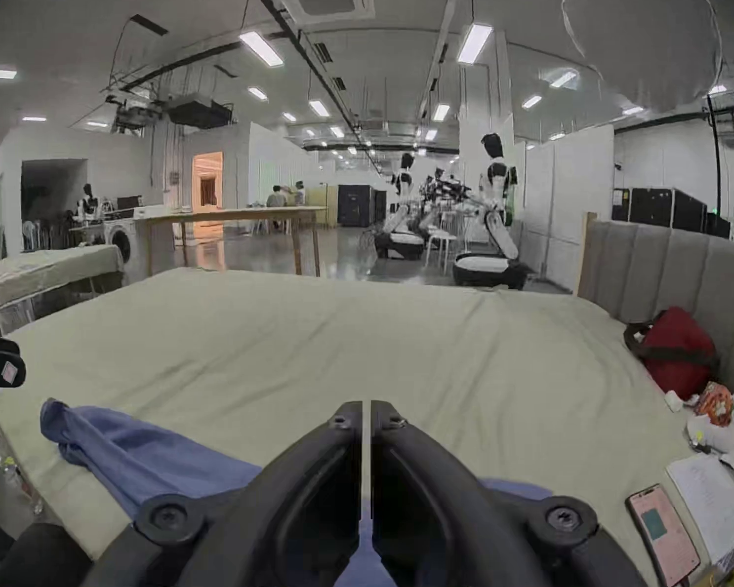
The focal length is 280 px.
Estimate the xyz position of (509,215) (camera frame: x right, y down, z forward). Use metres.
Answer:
(1.346, -0.734, 2.360)

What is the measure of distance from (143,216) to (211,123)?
5.601 m

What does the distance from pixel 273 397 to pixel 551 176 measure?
11.896 feet

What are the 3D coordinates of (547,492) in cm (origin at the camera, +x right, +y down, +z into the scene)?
(21.6, 24.0, 23.4)

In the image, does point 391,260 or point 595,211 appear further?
point 391,260

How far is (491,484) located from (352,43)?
25.582 feet

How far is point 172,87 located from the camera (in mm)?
4753

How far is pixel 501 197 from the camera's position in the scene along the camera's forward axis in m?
2.161

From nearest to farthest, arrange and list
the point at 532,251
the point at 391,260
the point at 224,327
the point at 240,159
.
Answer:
the point at 224,327
the point at 532,251
the point at 391,260
the point at 240,159

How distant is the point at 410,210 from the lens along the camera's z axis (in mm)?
3838

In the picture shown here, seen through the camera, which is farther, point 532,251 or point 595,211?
point 532,251

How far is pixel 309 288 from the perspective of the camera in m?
1.029

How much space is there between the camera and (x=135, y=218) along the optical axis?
1962mm

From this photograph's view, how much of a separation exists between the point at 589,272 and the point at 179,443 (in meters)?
1.357

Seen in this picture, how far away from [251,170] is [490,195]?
20.465 feet

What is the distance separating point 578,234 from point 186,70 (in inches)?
363.77

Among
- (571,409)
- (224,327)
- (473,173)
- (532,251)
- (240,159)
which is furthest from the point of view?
(240,159)

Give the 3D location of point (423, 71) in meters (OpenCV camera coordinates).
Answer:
(1.540, -6.056, 5.980)

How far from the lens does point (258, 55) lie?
3.229 m

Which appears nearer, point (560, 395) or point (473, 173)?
point (560, 395)

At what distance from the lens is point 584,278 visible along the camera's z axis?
0.952 metres

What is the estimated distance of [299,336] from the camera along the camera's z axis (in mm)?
645

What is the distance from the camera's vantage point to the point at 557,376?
476 millimetres
